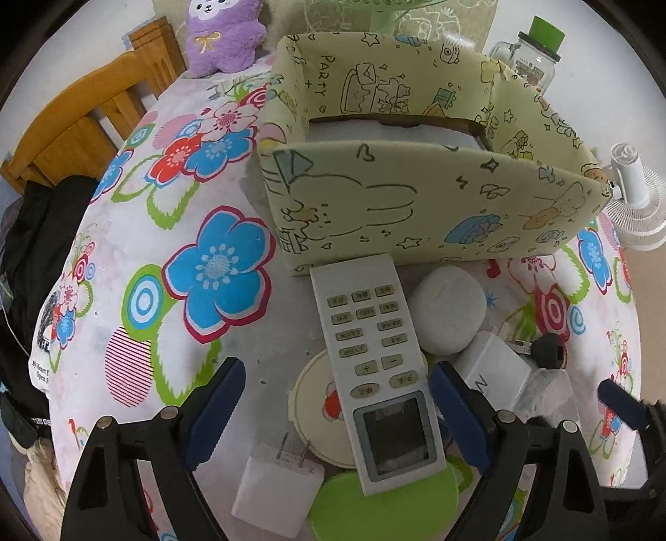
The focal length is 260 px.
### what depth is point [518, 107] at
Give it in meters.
0.129 meters.

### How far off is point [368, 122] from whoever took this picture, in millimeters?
194 millimeters.

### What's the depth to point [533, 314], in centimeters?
15.3 centimeters.

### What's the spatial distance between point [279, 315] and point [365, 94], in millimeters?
184 millimeters.

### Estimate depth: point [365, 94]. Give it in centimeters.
16.1 centimeters.

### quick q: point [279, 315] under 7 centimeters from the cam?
No.

